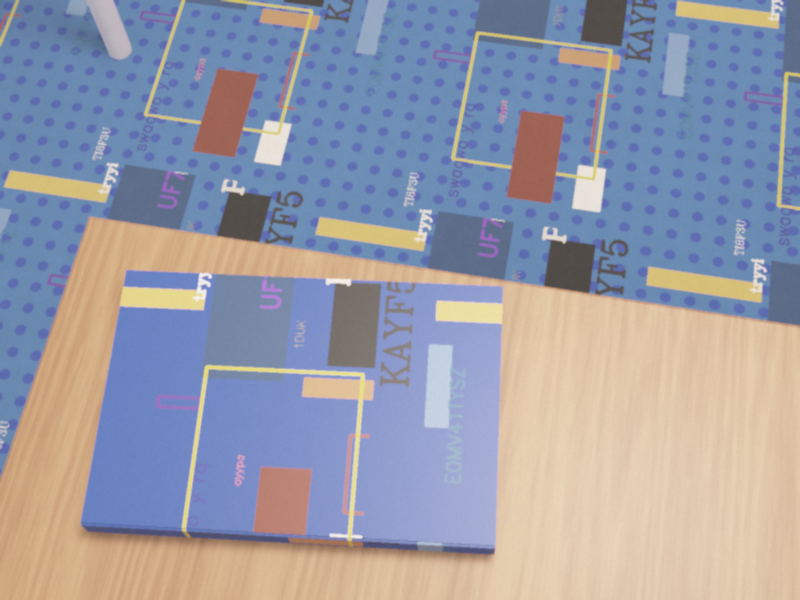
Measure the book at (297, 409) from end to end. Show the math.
True size ≈ 16.9 cm
Endpoints: (103, 400), (498, 420)
Apparent size = √((498 - 103)² + (420 - 400)²) = 396 px
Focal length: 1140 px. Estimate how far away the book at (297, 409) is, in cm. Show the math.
Distance = focal length · true size / apparent size = 1140 · 16.9 / 396 = 48.7 cm
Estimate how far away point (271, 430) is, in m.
0.483
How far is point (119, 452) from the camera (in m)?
0.481
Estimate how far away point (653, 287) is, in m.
1.233
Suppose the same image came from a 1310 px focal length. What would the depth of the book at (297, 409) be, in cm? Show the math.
Distance = focal length · true size / apparent size = 1310 · 16.9 / 396 = 55.9 cm
